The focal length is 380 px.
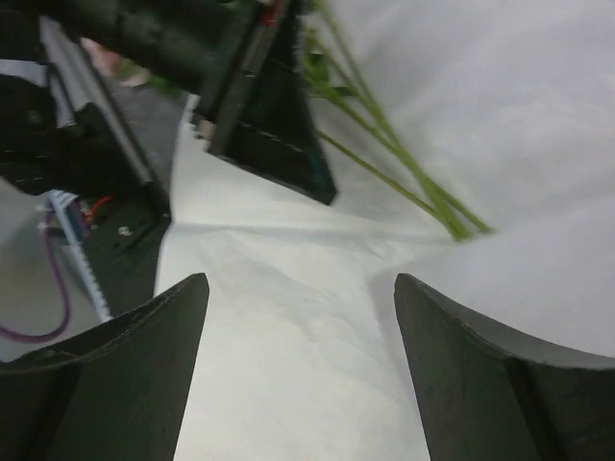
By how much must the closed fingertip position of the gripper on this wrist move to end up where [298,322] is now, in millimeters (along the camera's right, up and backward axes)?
(-4, -58, -179)

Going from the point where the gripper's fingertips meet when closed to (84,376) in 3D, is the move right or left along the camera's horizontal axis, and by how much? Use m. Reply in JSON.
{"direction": "left", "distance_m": 0.038}

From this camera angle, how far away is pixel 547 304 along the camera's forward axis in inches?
10.50

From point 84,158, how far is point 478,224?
373 millimetres

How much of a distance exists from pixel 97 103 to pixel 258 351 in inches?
14.42

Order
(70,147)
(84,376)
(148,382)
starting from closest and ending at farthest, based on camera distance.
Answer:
(84,376)
(148,382)
(70,147)

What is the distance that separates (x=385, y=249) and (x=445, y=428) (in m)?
0.220

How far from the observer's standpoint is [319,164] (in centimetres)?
23.1

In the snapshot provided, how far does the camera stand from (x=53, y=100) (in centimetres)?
34.5

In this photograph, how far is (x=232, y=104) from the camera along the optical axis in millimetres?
203

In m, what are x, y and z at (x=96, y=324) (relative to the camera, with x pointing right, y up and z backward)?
(-0.229, -0.102, -0.409)

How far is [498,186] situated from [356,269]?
0.423 ft

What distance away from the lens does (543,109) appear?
0.950 ft

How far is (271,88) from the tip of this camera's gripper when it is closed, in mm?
120

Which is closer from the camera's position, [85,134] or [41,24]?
[41,24]

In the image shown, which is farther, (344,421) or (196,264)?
(196,264)

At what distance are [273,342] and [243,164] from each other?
0.176 metres

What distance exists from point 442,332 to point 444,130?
0.254 m

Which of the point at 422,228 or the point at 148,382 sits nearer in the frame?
the point at 148,382

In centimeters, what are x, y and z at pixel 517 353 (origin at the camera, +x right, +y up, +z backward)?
(4.1, -2.4, -7.2)

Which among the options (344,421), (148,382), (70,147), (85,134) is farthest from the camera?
(85,134)

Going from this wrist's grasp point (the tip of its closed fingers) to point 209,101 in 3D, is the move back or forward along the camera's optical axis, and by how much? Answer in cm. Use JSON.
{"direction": "forward", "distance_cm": 6.1}

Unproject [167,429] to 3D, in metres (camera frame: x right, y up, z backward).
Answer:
(-0.039, -0.057, -0.106)

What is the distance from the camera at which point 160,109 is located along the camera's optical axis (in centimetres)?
42.9

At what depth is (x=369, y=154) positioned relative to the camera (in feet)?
1.084

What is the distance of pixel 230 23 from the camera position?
203 millimetres

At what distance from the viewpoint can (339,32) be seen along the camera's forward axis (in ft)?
1.192
